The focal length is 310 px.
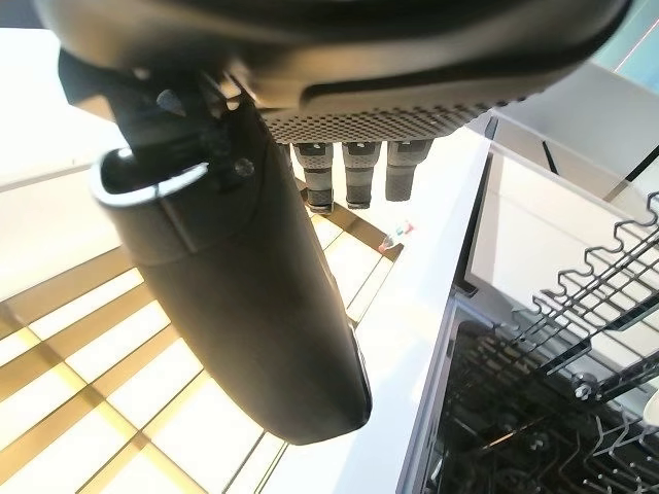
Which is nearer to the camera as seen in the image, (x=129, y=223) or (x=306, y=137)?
(x=129, y=223)

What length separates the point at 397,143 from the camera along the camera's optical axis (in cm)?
11.8

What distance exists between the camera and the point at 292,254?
0.067m

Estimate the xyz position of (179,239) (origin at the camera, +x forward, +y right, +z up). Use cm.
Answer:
(5.7, -2.7, 0.3)

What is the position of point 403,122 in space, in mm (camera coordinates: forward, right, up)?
(76, 18, 33)

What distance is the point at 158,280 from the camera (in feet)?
0.201

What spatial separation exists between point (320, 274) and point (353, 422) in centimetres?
4.7

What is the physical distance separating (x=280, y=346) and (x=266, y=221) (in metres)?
0.030

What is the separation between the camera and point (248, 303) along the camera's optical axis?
2.59 inches

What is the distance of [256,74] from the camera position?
53 mm

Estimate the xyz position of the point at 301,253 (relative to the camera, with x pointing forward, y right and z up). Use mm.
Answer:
(69, -6, 1)

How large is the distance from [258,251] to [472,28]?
50 mm

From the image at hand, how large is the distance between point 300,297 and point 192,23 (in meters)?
0.051

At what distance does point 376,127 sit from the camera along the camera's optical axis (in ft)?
0.261

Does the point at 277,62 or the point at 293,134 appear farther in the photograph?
the point at 293,134

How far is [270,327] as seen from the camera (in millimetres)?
70

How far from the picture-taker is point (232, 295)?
0.064 metres

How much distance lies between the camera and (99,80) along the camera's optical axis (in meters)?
0.050

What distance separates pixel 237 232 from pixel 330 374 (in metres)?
0.045

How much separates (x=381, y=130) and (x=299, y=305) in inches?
1.95

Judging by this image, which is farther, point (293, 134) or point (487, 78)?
point (293, 134)
